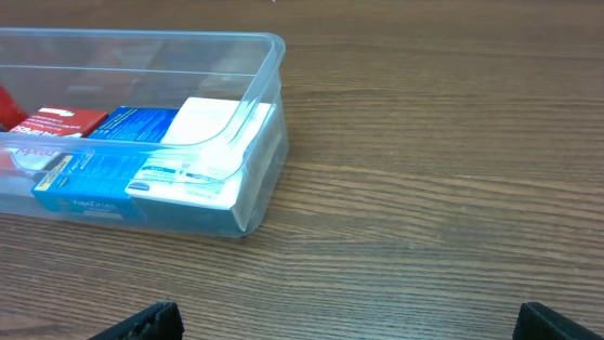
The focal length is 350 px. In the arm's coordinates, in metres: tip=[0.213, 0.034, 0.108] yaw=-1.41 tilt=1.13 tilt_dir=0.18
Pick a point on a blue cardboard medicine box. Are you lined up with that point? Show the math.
Blue cardboard medicine box: at (80, 188)
Spot straight below the gripper: below the image
Error right in the image ≈ -0.194 m
Error up in the image ≈ 0.128 m
Image right, in the arm's axes = (cos(yaw), sin(yaw)) = (cos(-1.41), sin(-1.41)) = (0.160, -0.987)
Image up, in the arm's axes = (-sin(yaw), cos(yaw)) = (0.987, 0.160)
Move = error right × image right + error up × image up = -0.194 × (0.160, -0.987) + 0.128 × (0.987, 0.160) = (0.095, 0.212) m
New position = tip + move = (0.213, 0.034) + (0.095, 0.212) = (0.308, 0.246) m
Distance to move = √(0.095² + 0.212²) = 0.232 m
Lined up (within 0.02 m)? 0.232 ≥ 0.02, so no
